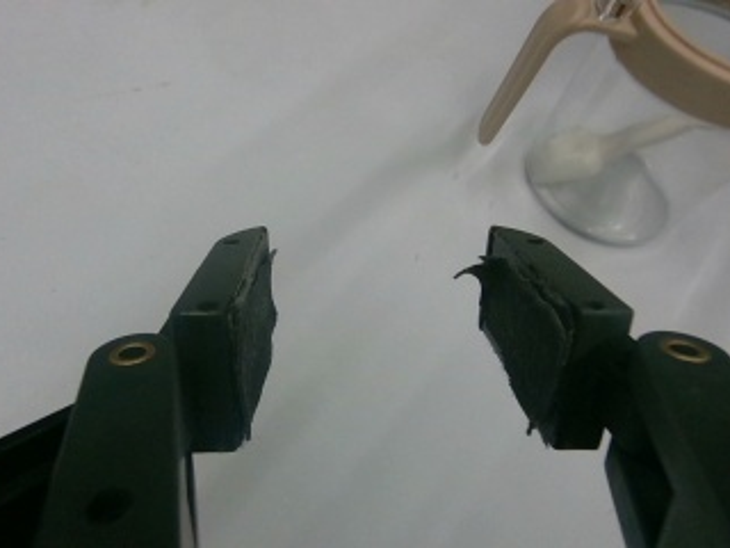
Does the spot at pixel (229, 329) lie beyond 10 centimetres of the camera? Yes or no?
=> No
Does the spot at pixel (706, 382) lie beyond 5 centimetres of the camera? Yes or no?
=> Yes
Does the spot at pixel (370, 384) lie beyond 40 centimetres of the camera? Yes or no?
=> No
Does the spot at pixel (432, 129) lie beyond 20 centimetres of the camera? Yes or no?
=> Yes
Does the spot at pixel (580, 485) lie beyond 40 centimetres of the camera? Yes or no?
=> No
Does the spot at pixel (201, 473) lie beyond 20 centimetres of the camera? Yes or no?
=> No
